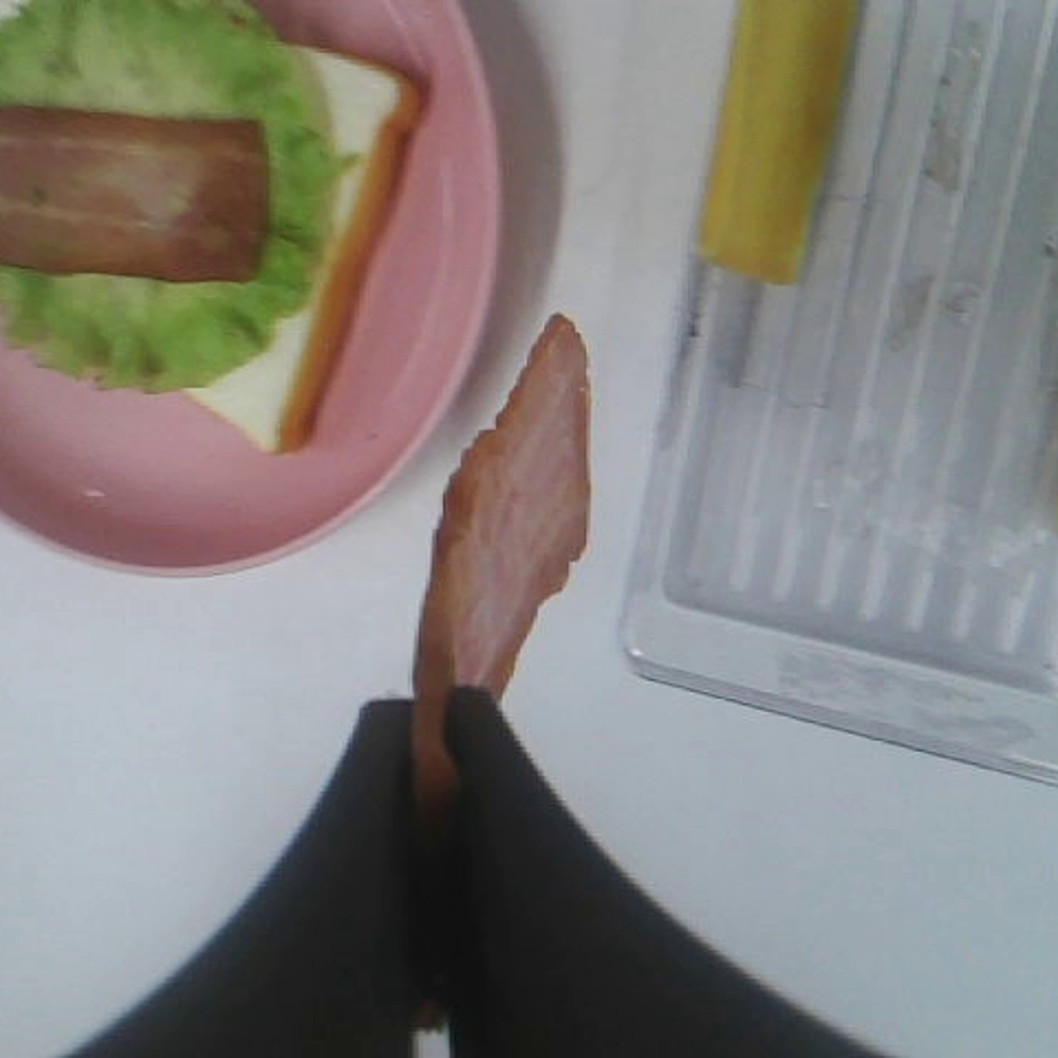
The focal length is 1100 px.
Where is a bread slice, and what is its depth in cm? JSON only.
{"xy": [267, 397], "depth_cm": 30.4}
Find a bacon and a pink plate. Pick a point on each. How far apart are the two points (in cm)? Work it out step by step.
Bacon: pixel (42, 188), depth ≈ 30.5 cm
Pink plate: pixel (135, 479), depth ≈ 33.8 cm
Offset in the image plane ≈ 8.2 cm
Depth offset = 33.8 - 30.5 = 3.3 cm
Total distance = sqrt(offset in the image plane^2 + depth offset^2) = sqrt(8.2^2 + 3.3^2) = 8.8 cm
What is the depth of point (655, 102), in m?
0.288
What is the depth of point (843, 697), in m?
0.298
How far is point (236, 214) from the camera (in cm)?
29.0
